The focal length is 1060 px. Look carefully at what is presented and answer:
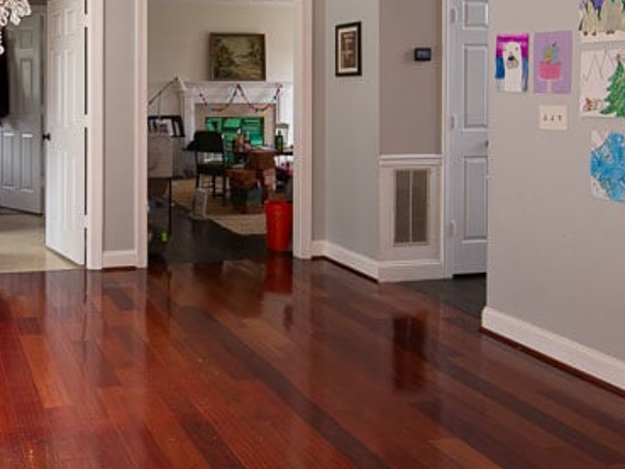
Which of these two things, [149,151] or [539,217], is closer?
[539,217]

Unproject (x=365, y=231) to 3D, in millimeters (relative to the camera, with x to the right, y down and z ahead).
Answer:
(361, -21, 7491)

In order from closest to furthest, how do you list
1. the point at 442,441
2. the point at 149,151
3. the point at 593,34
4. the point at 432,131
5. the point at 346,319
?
the point at 442,441, the point at 593,34, the point at 346,319, the point at 432,131, the point at 149,151

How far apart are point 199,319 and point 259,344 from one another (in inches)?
27.0

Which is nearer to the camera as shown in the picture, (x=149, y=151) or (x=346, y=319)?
(x=346, y=319)

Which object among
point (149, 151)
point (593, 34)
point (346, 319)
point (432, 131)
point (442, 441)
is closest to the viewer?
point (442, 441)

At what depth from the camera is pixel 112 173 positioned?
7.56m

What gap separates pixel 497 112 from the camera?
5733 mm

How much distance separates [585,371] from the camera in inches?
197

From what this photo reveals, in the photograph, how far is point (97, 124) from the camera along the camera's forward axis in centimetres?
747

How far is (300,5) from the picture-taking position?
794cm

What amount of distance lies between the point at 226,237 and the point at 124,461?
580 cm

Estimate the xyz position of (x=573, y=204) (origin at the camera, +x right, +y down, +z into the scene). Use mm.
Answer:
(1217, -139, 5127)

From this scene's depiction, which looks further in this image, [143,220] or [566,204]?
[143,220]

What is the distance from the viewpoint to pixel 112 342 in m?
5.35

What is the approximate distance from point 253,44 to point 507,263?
8.46 m

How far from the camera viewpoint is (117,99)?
7.52 metres

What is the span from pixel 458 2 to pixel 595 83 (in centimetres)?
254

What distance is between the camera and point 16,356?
505 cm

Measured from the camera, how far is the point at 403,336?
570 centimetres

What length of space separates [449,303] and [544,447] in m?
2.72

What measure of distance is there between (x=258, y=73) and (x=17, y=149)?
370 cm

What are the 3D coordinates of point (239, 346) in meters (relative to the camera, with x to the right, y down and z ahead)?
(-0.37, 0.57, 5.36)
